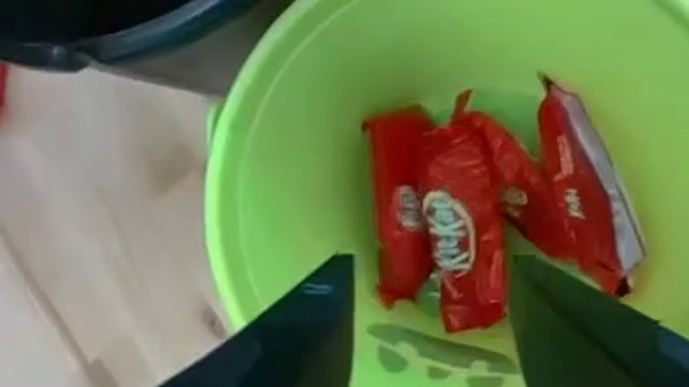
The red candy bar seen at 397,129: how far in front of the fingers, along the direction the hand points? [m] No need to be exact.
~0.14 meters
